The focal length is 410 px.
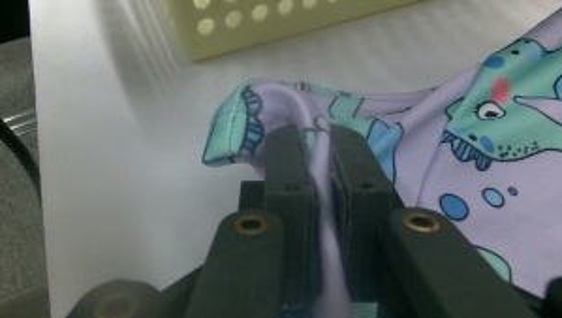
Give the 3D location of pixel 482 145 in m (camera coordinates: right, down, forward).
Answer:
(0.081, -0.005, 0.165)

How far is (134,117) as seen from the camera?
0.662 ft

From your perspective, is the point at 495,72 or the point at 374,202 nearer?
the point at 374,202

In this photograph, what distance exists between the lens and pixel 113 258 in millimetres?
157

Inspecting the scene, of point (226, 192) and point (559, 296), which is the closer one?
point (559, 296)

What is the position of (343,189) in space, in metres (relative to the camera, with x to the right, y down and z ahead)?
(0.012, 0.006, 0.082)

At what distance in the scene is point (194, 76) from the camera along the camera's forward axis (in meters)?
0.220

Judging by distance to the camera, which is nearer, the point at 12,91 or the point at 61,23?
the point at 61,23

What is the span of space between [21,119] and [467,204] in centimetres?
130.3

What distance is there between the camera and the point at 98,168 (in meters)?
0.183

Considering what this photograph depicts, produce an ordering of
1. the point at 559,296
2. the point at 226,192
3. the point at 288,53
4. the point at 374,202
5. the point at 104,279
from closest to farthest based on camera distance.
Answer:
the point at 559,296, the point at 374,202, the point at 104,279, the point at 226,192, the point at 288,53

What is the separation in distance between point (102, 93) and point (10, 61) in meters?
1.395

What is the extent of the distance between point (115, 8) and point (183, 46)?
8.1 cm

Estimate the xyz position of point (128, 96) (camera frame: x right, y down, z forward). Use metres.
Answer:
(-0.080, -0.033, 0.211)

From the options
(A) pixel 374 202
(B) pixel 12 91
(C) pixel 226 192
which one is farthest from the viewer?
(B) pixel 12 91

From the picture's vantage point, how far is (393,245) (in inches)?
2.72

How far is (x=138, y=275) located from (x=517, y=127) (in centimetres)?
16.0

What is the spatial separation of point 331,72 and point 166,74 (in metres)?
0.091

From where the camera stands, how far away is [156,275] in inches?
6.00

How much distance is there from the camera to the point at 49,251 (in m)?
0.159

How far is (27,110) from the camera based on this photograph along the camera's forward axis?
1.182 metres

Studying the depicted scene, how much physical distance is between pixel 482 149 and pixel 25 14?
1.334 metres

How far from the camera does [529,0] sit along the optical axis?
0.261 m
